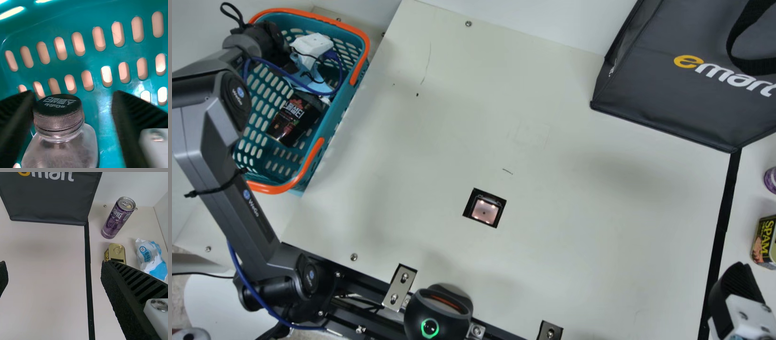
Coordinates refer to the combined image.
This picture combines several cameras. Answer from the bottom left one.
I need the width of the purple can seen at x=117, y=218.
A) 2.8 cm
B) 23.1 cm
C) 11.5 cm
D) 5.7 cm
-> D) 5.7 cm
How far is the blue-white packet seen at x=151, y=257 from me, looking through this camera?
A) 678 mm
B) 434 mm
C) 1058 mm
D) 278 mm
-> B) 434 mm
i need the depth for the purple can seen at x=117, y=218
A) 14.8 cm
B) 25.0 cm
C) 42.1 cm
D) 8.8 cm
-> C) 42.1 cm
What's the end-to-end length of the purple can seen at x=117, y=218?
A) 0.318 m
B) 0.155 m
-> B) 0.155 m
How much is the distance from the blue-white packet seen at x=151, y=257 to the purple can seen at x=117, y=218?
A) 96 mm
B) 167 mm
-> B) 167 mm
